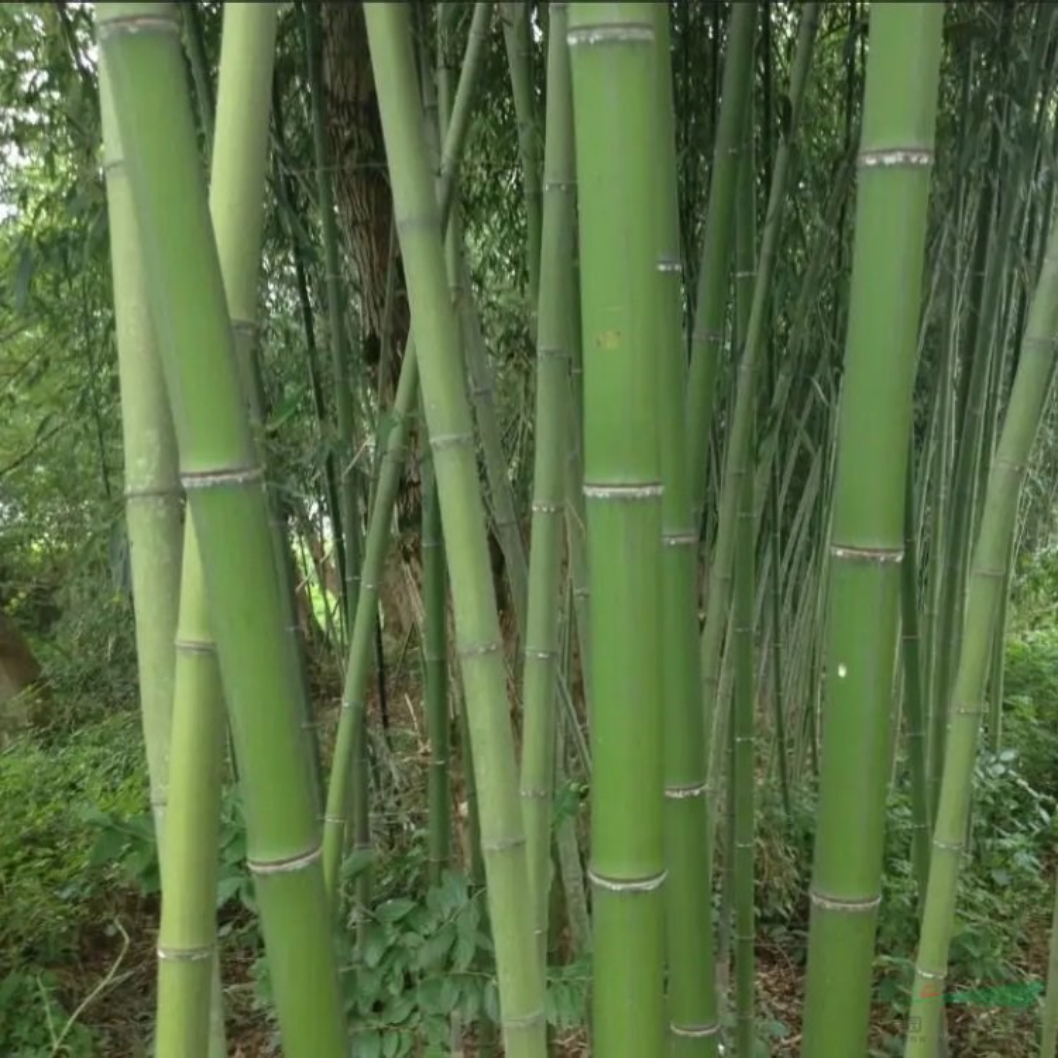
- Estimate the distance from the camera to the bamboo node ring near [610, 34]. Report lengths in m. Leave out the unit.
= 1.63
- Quick question, how long is the bamboo node ring near [610, 34]? Report lengths in m. Leave out the unit.
= 0.09
